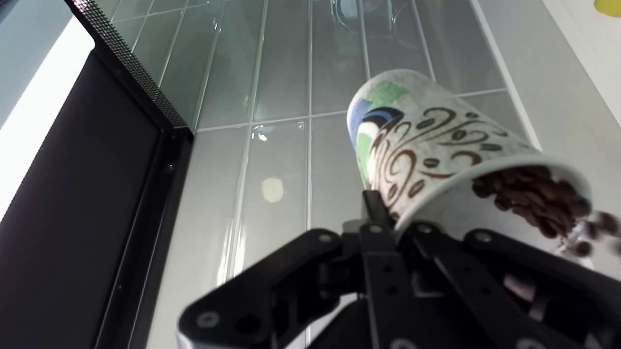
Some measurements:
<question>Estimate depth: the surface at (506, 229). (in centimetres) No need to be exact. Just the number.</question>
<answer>16</answer>
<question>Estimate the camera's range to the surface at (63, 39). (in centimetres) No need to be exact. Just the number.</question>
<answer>37</answer>
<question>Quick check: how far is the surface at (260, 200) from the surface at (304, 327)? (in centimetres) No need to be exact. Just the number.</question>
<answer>43</answer>
